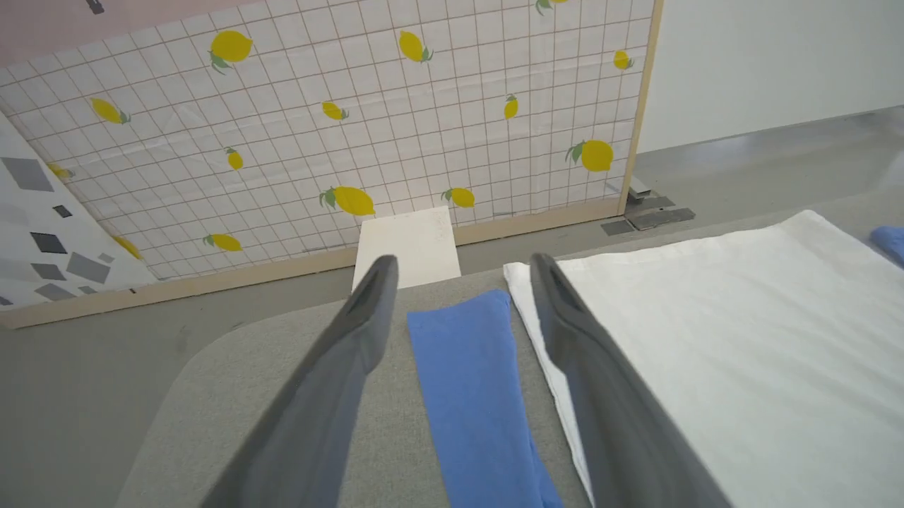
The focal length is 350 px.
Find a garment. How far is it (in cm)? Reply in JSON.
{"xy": [462, 341], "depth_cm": 30.3}
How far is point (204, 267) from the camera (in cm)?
88.0
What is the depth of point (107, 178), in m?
0.695
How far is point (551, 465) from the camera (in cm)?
21.9
